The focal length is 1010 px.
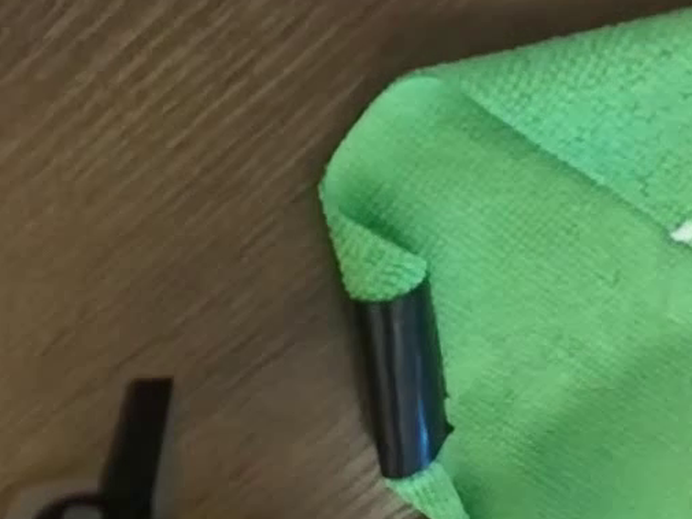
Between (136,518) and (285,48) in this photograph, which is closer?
(136,518)

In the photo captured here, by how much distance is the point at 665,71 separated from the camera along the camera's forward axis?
20.3cm

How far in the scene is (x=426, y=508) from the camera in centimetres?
23.9

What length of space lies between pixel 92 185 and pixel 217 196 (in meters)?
0.026

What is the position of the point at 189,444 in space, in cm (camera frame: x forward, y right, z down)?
(23.5, -3.7, 4.4)

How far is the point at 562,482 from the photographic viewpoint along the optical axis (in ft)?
0.806

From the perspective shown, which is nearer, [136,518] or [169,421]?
[136,518]

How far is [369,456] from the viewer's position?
244 millimetres

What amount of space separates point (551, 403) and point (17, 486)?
0.421ft

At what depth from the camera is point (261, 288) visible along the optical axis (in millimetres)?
221

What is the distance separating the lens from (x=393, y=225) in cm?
21.6

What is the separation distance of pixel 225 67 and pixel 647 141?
86 millimetres

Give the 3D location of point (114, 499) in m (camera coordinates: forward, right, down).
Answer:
(0.117, -0.028, 0.029)

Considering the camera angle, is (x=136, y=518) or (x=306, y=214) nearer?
(x=136, y=518)

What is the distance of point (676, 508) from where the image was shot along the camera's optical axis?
252 mm

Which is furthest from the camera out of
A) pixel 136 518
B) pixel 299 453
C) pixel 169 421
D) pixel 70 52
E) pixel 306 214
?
pixel 299 453

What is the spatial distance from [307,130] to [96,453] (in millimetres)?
92

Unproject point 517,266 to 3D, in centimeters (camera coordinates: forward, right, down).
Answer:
(22.2, 3.7, 0.2)

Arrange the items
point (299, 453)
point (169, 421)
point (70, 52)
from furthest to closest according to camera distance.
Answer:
point (299, 453)
point (70, 52)
point (169, 421)

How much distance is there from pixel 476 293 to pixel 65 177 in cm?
9.2

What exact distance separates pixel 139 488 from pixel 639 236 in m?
0.138

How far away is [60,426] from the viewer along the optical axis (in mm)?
229

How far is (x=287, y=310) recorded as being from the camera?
22.4cm
